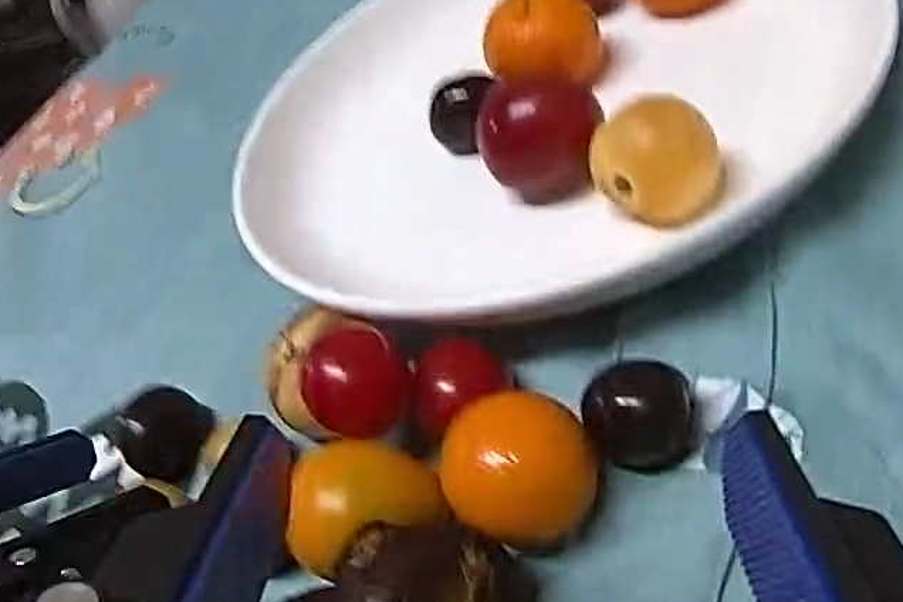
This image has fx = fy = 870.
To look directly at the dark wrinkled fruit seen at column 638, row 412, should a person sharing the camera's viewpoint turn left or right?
Right.
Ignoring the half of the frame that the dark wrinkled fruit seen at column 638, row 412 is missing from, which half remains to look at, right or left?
Right.
